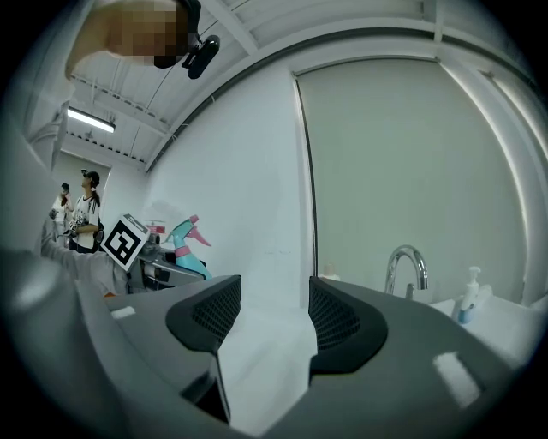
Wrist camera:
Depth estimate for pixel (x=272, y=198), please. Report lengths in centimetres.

52.4 centimeters, roughly.

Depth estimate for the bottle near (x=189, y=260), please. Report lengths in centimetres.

22.4 centimeters, roughly.

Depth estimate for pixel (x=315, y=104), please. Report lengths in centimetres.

69.9 centimeters, roughly.

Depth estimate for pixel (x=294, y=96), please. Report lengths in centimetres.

64.4 centimeters, roughly.

